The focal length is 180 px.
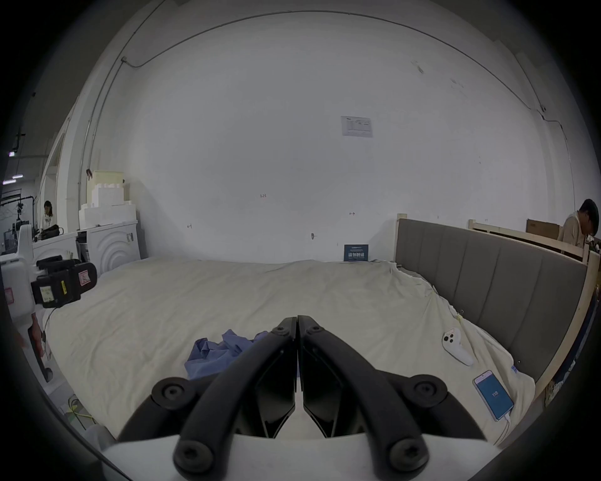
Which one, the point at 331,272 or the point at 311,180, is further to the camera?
the point at 311,180

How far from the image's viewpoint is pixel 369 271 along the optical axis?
96.0 centimetres

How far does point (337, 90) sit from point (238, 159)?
910mm

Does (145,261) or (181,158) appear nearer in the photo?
(145,261)

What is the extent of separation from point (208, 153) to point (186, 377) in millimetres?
1398

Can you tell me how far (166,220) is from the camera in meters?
1.272

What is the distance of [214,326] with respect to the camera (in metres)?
0.491

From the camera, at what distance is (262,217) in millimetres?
1221

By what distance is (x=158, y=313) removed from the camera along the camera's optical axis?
0.500 m

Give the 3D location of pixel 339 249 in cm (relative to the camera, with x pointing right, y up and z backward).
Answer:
(27.3, -6.1, -122.9)

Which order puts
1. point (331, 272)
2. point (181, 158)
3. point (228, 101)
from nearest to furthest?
point (331, 272), point (228, 101), point (181, 158)

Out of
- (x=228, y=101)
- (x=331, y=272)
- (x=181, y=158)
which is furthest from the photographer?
(x=181, y=158)

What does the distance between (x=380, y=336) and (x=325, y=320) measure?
0.611 ft

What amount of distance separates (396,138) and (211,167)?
4.622ft

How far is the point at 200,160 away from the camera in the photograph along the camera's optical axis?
1.164 m

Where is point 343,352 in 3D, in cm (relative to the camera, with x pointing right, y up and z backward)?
(1.8, -4.8, -6.5)

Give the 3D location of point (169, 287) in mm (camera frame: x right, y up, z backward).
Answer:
(-667, -233, -725)

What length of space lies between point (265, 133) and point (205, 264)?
3.339ft

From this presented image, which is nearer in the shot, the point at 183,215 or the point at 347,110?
the point at 347,110

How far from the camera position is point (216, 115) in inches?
42.78

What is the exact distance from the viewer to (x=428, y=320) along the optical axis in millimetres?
451

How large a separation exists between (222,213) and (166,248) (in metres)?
0.702

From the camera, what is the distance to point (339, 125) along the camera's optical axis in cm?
106.8
